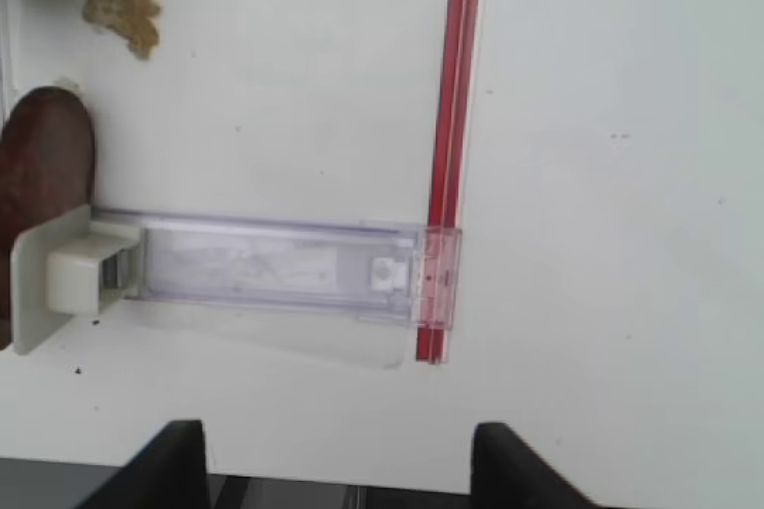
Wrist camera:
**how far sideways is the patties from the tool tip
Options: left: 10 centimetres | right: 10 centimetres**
left: 10 centimetres

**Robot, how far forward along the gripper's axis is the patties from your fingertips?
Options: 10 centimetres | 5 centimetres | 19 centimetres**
10 centimetres

